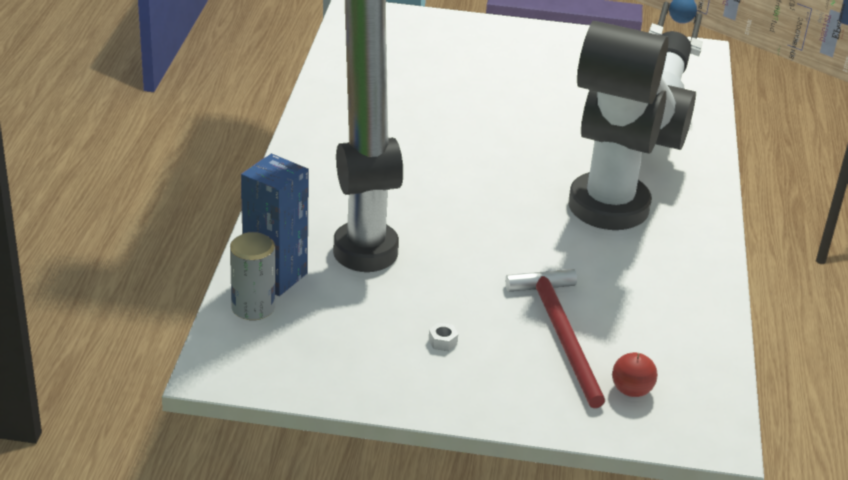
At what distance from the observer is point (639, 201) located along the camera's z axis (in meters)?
2.414

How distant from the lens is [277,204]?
6.903 feet

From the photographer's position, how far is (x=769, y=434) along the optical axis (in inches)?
131.67

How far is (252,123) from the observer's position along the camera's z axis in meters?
4.334

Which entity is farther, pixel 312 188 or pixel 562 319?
pixel 312 188

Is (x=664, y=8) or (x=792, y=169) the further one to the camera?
(x=792, y=169)

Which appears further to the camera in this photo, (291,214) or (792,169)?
(792,169)

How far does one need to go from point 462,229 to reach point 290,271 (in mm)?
328

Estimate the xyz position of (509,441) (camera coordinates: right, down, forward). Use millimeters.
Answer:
(118, 278, 1973)

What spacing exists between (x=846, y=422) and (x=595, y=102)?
1463 mm

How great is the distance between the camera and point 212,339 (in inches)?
83.17

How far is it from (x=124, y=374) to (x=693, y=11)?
1586mm

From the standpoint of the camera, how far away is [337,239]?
7.464 feet

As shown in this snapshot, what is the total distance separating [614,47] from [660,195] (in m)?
0.424

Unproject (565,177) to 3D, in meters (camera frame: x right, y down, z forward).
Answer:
(0.250, -0.110, 2.525)

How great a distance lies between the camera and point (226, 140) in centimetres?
424.7

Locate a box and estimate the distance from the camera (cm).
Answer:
(279, 214), 211.3 cm

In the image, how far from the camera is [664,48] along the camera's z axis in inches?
85.76

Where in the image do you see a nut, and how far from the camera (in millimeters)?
(443, 337), 2115 millimeters
